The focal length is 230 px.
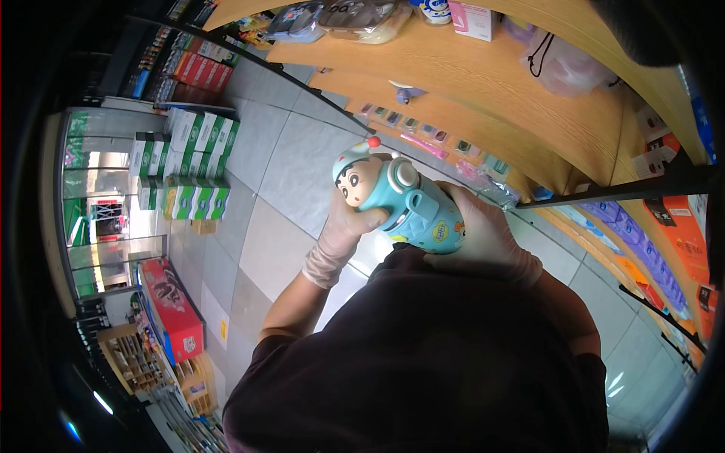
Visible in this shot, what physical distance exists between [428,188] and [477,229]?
76 millimetres

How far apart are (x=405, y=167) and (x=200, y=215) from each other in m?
2.28

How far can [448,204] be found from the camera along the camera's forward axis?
0.26m

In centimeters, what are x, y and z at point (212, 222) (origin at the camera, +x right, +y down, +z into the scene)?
(-162.8, -9.6, 201.3)

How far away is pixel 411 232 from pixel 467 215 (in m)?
0.07

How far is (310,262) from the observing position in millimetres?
308

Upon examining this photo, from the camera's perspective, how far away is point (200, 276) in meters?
2.31

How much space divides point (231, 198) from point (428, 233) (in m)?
2.21

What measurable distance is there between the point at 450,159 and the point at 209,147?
2.08m

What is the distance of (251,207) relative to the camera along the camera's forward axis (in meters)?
1.86

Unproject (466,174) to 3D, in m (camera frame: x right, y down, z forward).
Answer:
(0.474, -0.282, 1.045)

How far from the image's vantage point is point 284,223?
1.78 metres

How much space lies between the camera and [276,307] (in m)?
0.34

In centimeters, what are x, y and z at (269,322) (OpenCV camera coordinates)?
(-16.3, 14.8, 33.4)

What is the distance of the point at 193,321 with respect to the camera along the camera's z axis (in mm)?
2328

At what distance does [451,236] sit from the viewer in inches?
10.39

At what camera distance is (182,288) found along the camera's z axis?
256.8cm

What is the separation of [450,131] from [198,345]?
12.463ft
